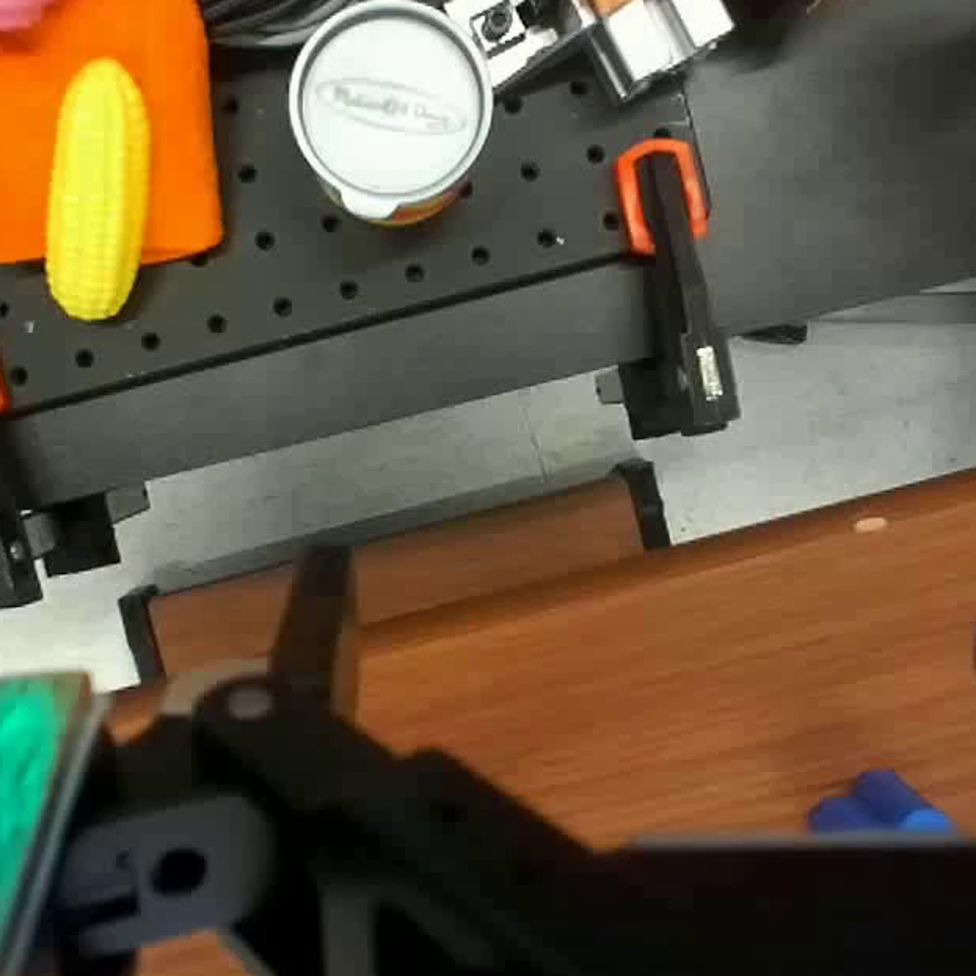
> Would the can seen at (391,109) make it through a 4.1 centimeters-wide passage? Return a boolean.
false
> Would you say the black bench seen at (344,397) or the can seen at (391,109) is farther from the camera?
black bench
